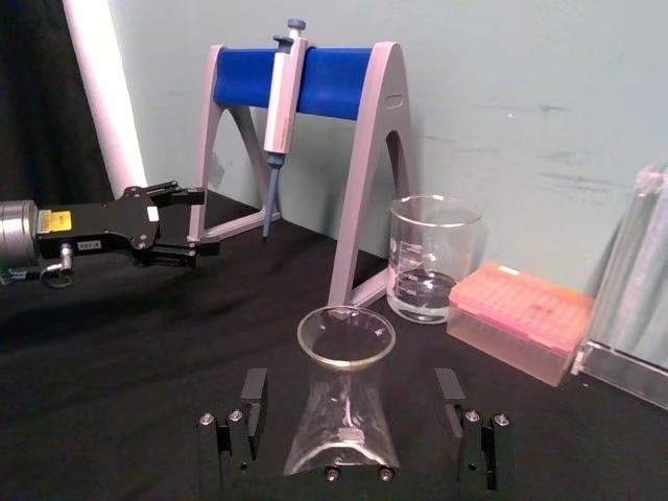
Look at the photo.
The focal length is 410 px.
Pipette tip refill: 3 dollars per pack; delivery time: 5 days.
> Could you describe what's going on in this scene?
A lab-style setup sits on a black surface against a pale wall, with a pipette hanging on a stand, some glassware and a pinkish plastic box. A black robot gripper reaches in from the left, and another gripper's fingers are at the bottom of the view, around a glass flask.
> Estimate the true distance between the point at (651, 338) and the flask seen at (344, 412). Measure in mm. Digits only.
341
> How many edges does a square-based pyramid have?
Eight edges.
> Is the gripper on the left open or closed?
Open.
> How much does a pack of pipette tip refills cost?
A pack of pipette tip refills costs 3 dollars.
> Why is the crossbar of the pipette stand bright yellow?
It's blue, not yellow.
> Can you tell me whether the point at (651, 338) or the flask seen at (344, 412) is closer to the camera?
flask seen at (344, 412)
